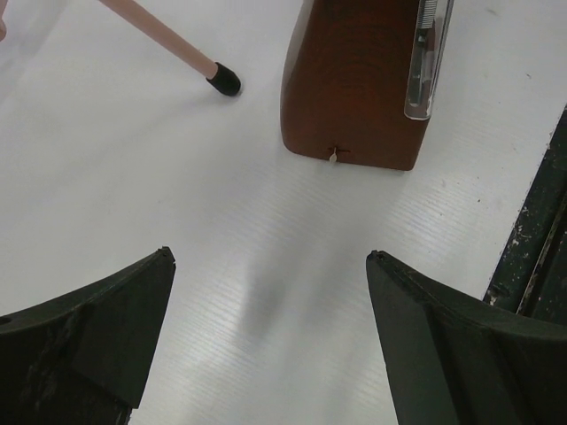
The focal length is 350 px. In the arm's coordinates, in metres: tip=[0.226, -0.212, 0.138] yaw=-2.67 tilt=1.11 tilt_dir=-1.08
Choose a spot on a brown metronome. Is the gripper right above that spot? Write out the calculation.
Brown metronome: at (363, 62)
Where the gripper would land: (287, 278)
Error right in the picture ≈ 0.050 m
Error up in the picture ≈ 0.111 m
Picture right, in the arm's axes = (cos(yaw), sin(yaw)) = (cos(-2.67), sin(-2.67)) = (-0.891, -0.454)
Picture up, in the arm's axes = (-sin(yaw), cos(yaw)) = (0.454, -0.891)
Move = error right * picture right + error up * picture up = 0.050 * (-0.891, -0.454) + 0.111 * (0.454, -0.891) = (0.006, -0.122) m
Target = tip + move = (0.226, -0.212) + (0.006, -0.122) = (0.232, -0.334) m
Length of the move = sqrt(0.006^2 + (-0.122)^2) = 0.122 m
Lined up (within 0.02 m)? 0.122 >= 0.02, so no
